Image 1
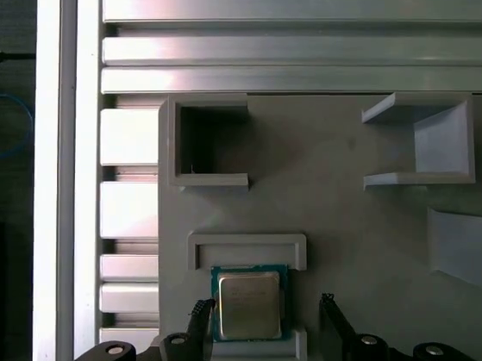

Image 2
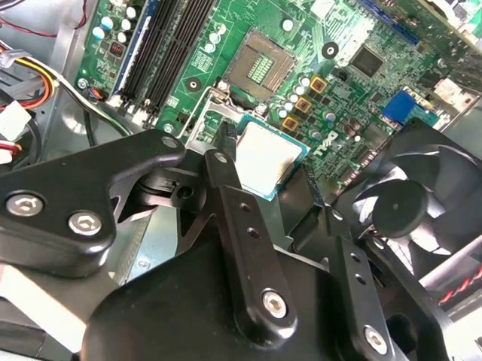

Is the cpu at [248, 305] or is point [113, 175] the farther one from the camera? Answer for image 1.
It's point [113, 175].

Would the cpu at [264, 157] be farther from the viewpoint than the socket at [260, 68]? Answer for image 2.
No

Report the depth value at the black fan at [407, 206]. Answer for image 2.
About 6.6 in from the camera.

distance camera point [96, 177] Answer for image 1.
I'd say 7.4 in.

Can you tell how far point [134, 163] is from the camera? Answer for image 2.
Close to 3.5 in.

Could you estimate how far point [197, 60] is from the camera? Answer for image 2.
I'd estimate 8.8 in.

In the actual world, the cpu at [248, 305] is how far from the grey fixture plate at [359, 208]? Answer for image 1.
My estimate is 2.9 in.

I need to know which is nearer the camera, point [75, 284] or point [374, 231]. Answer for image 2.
Point [75, 284] is nearer.

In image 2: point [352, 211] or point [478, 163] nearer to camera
Looks like point [478, 163].

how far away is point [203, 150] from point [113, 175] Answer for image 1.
Roughly 2.2 in in a straight line.

